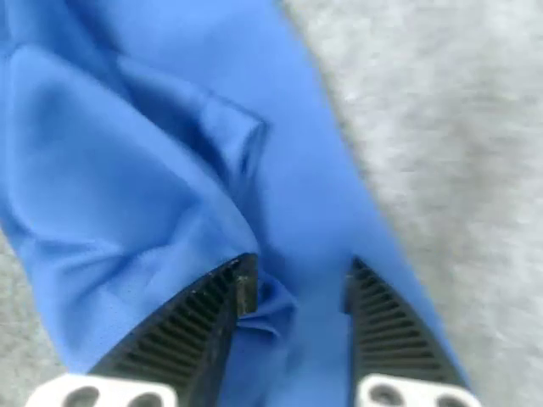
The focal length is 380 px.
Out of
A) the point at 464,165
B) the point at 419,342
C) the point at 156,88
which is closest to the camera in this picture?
the point at 419,342

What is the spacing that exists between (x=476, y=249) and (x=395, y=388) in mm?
93

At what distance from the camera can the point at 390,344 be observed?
9.0 centimetres

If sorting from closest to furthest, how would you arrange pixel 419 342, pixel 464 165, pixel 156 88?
pixel 419 342 → pixel 156 88 → pixel 464 165

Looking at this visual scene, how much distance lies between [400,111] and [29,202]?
0.395 ft

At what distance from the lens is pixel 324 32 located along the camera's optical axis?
122mm

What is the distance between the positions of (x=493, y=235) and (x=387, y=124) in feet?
0.204

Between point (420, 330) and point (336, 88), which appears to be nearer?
point (420, 330)

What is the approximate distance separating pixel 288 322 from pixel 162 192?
0.206ft

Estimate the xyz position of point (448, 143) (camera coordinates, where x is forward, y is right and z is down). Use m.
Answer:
(0.136, 0.060, -0.021)

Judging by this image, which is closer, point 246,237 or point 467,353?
point 246,237

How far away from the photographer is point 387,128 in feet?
0.434

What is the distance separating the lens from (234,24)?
0.119 metres

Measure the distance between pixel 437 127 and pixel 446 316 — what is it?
75 mm

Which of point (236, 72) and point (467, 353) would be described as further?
point (467, 353)

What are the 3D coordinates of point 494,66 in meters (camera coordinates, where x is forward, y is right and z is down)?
(0.132, 0.074, -0.047)

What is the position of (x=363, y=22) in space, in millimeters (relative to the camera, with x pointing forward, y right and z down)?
(122, 27, -58)

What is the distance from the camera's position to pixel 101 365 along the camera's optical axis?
8.1cm

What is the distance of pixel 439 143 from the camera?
0.136 metres

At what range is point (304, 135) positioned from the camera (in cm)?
12.7

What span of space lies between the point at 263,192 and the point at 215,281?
0.033 m

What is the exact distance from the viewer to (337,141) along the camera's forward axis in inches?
5.15

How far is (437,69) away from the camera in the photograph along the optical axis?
12.9 cm
